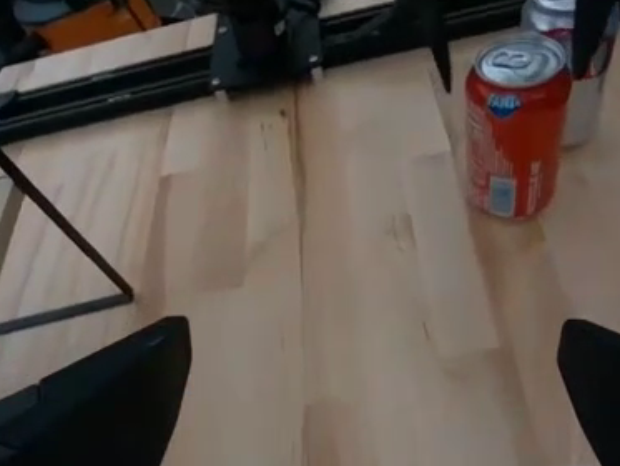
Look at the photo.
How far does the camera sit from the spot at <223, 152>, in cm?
54.5 cm
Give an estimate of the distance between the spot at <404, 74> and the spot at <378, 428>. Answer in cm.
36.6 cm
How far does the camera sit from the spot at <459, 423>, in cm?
32.0 cm
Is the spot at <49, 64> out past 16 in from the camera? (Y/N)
Y
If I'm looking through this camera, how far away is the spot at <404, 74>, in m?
0.554 m
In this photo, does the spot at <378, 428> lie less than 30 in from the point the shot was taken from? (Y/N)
Y
